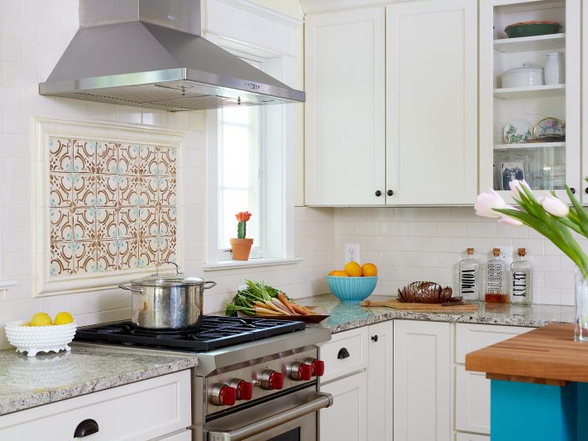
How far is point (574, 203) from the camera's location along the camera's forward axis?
210 centimetres

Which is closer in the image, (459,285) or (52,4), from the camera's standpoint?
(52,4)

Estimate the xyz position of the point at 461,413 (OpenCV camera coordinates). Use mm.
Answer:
(758, 874, 3707)

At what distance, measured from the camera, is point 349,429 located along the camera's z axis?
140 inches

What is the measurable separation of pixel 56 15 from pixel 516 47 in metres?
2.19

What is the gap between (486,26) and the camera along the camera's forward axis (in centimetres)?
392

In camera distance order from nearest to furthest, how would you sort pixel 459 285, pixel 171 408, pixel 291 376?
pixel 171 408 < pixel 291 376 < pixel 459 285

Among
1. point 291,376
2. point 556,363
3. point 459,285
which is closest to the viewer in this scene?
point 556,363

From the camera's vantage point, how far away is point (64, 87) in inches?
109

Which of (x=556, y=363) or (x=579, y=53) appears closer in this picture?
(x=556, y=363)

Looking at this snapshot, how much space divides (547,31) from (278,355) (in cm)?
209

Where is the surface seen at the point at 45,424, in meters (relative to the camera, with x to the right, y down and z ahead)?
(-0.62, 0.51, 2.05)

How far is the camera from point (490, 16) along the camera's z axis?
3920mm

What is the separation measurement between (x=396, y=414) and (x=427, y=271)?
907 millimetres

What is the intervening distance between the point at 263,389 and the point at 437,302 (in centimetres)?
148

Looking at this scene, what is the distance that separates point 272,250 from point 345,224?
2.10ft

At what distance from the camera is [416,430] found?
3826 mm

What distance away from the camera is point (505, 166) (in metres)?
3.94

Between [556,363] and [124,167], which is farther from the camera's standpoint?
[124,167]

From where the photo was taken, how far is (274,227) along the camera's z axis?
13.8ft

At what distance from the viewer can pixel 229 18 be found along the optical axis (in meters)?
3.70

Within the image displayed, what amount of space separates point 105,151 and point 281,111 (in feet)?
4.30

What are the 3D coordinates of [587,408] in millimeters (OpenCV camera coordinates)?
(760, 486, 2116)
